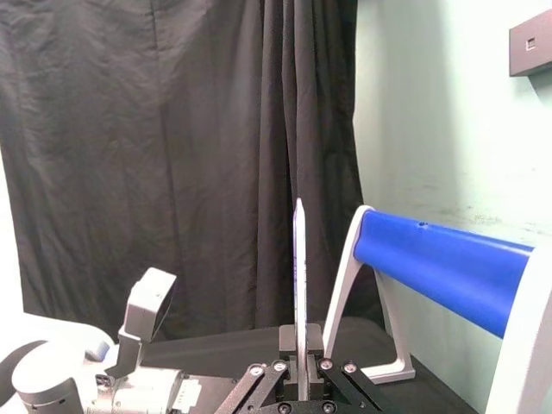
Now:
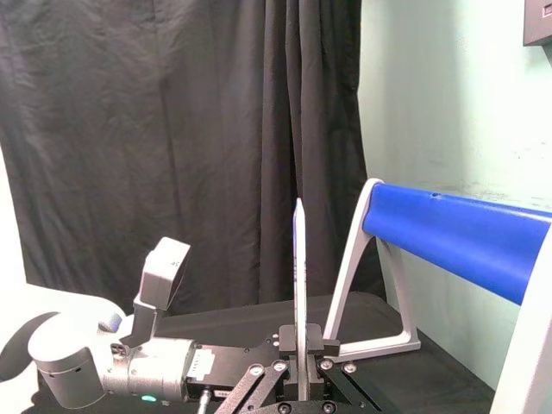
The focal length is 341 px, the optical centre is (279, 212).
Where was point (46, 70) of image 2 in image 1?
[50, 95]
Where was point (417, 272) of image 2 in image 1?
[415, 295]
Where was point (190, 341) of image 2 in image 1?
[177, 371]
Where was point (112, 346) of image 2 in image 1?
[97, 377]
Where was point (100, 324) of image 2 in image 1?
[87, 353]
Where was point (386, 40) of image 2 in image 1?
[381, 68]
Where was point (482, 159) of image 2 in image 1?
[475, 184]
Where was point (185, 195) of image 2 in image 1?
[183, 217]
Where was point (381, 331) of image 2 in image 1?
[375, 359]
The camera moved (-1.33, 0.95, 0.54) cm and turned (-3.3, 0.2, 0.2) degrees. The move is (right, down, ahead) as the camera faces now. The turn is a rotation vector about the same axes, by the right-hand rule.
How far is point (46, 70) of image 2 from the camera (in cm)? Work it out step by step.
In image 1: (50, 95)
Lens distortion: small
Corrected for the turn = (50, 95) rotated by (3.3, -0.2, -0.2) degrees = (43, 73)
Disparity in x = 43 - 46 = -3 px, too small to triangulate
Estimated depth ≈ 121.8 cm
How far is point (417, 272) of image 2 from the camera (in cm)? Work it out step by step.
In image 1: (415, 295)
Lens distortion: small
Corrected for the turn = (415, 295) rotated by (3.3, -0.2, -0.2) degrees = (412, 274)
Disparity in x = 412 - 417 = -5 px, too small to triangulate
Estimated depth ≈ 104.5 cm
